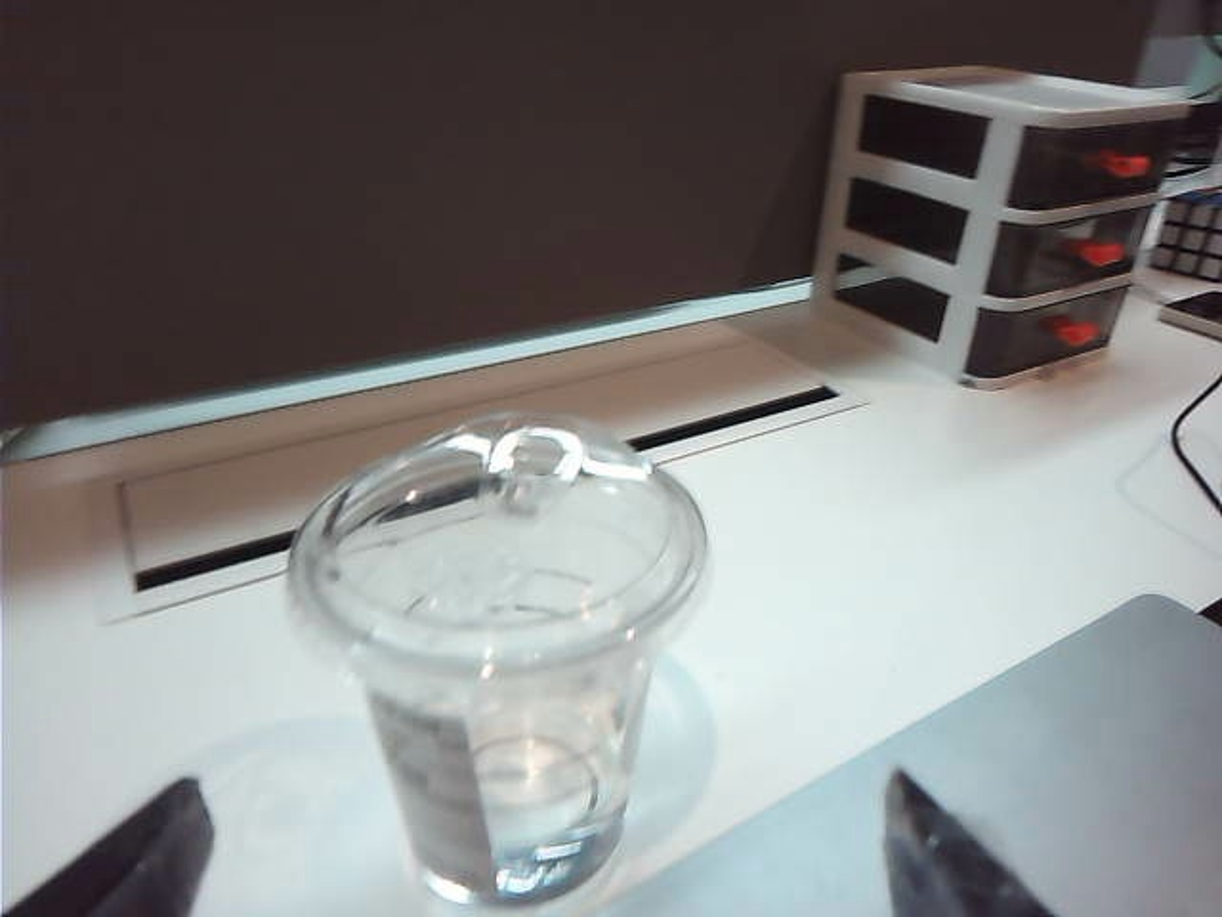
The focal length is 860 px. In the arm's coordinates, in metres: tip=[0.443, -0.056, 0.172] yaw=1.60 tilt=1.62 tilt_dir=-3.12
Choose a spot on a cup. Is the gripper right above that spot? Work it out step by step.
Cup: pixel (503, 650)
Where the gripper would land: below the image
Offset right in the image: about -0.017 m
Offset up in the image: about 0.072 m
Image right, in the arm's axes = (cos(yaw), sin(yaw)) = (cos(1.60), sin(1.60)) = (-0.029, 1.000)
Image up, in the arm's axes = (-sin(yaw), cos(yaw)) = (-1.000, -0.029)
Move = offset right * image right + offset up * image up = -0.017 * (-0.029, 1.000) + 0.072 * (-1.000, -0.029) = (-0.072, -0.019) m
New position = tip + move = (0.443, -0.056) + (-0.072, -0.019) = (0.371, -0.075) m
Length of the move = sqrt((-0.072)^2 + (-0.019)^2) = 0.074 m
Lined up (within 0.02 m)? 0.074 >= 0.02, so no
